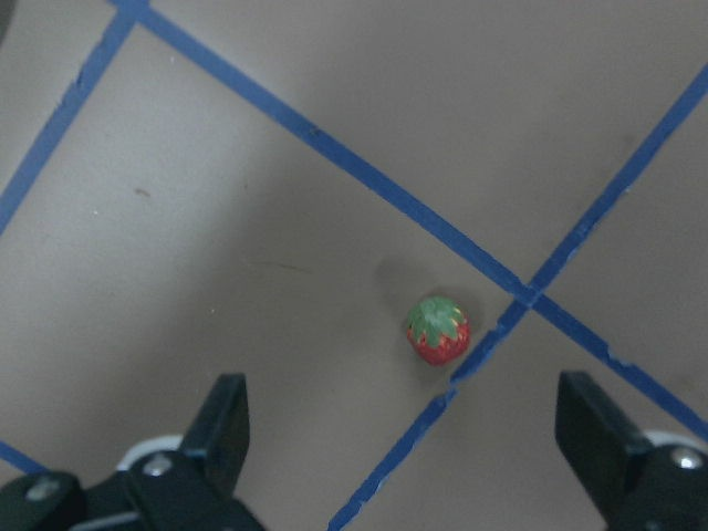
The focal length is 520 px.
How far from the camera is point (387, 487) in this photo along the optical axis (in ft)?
0.953

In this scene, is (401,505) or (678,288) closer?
(678,288)

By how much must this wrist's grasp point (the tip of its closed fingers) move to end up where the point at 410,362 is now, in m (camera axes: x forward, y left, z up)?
(0.116, -0.014, -0.014)

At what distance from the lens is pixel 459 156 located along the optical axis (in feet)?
0.835

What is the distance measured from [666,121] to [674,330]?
4.33 inches

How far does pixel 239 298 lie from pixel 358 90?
0.390 ft

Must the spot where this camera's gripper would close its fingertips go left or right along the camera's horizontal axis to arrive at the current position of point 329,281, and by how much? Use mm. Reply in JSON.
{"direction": "left", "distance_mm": 29}

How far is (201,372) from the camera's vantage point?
0.894 ft

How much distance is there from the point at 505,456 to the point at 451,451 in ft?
0.099

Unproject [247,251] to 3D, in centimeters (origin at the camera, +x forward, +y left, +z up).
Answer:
(26.0, 5.8, 0.6)

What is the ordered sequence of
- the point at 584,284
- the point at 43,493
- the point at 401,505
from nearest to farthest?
the point at 43,493
the point at 584,284
the point at 401,505

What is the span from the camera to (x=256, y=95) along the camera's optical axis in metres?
0.246

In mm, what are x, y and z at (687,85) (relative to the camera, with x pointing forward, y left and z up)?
(252, -159, 87)

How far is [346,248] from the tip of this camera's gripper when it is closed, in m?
0.114

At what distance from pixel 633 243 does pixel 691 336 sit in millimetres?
64

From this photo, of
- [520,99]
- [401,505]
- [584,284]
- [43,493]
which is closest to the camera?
[43,493]

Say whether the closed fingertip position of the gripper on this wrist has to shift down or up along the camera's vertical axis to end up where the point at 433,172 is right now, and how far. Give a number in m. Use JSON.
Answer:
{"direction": "up", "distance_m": 0.084}

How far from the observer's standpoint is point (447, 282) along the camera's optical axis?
267 millimetres

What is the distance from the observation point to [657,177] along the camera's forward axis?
260 mm

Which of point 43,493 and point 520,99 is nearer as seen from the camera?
point 43,493

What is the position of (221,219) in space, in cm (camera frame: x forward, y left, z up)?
(25.7, 7.0, 2.2)

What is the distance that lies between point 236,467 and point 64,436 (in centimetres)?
19.8

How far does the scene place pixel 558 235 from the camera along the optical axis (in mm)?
264

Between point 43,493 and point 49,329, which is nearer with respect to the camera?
point 43,493

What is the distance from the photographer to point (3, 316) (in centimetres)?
26.3

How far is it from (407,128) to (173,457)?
19.0 centimetres

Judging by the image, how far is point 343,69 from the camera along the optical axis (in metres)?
0.245
